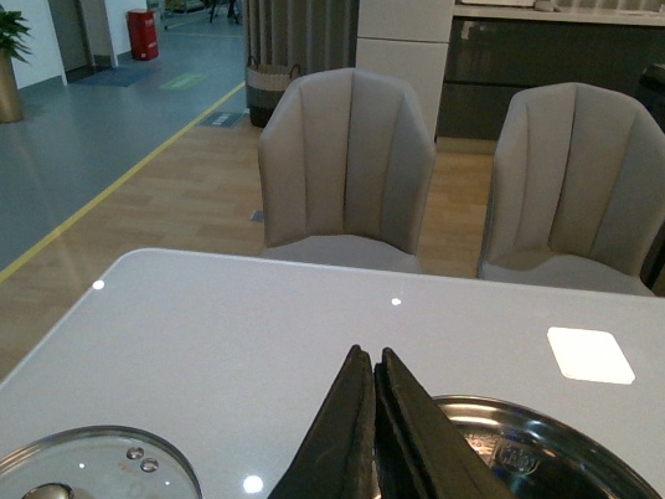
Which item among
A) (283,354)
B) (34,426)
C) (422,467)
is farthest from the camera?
(283,354)

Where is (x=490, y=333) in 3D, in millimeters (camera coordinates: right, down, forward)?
(216, 115, 677)

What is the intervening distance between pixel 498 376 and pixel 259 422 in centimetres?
29.4

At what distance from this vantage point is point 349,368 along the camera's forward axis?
0.091 m

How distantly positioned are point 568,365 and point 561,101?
2.918 ft

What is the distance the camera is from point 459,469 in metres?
0.067

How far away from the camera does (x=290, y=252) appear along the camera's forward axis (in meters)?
1.443

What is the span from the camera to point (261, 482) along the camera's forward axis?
1.530ft

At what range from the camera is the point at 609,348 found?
0.656 metres

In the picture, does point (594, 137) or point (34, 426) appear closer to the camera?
point (34, 426)

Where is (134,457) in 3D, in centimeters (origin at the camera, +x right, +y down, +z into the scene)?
(-19.7, 20.7, 48.5)

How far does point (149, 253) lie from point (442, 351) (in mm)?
513

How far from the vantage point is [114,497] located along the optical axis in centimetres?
44.8

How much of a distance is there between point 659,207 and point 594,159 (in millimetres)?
198

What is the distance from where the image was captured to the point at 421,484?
0.217 ft

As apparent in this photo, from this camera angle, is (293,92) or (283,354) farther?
(293,92)

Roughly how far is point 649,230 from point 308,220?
3.058ft

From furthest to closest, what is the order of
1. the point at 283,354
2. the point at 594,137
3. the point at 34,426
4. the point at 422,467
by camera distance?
the point at 594,137
the point at 283,354
the point at 34,426
the point at 422,467

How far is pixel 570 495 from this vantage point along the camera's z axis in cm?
33.9

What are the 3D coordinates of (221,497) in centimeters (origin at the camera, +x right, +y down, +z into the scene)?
(-10.3, 22.9, 45.1)

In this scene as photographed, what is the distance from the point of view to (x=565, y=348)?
0.655 meters

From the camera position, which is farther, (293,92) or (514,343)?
(293,92)

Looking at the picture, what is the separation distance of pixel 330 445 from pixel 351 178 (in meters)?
1.418
